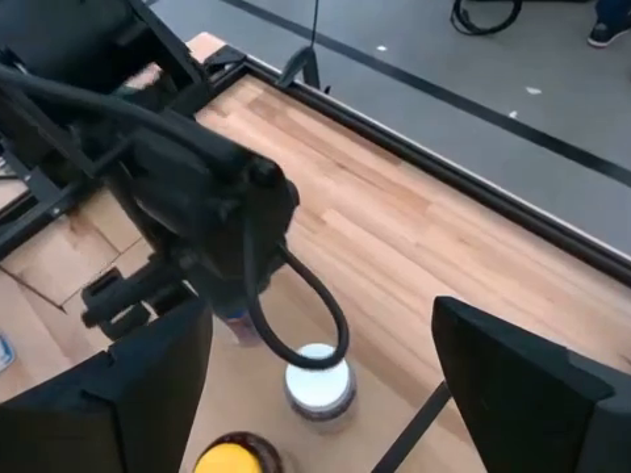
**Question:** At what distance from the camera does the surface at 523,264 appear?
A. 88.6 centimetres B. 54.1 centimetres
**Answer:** B

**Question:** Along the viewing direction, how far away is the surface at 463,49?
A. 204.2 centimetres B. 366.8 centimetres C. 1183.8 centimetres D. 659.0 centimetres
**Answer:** A

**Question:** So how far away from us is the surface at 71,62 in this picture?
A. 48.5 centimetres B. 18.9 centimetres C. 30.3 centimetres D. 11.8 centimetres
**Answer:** B

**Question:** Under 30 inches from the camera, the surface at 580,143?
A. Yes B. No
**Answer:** B

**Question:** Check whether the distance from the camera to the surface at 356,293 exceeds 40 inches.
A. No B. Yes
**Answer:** A

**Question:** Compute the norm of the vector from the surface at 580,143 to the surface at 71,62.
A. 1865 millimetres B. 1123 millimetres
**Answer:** A

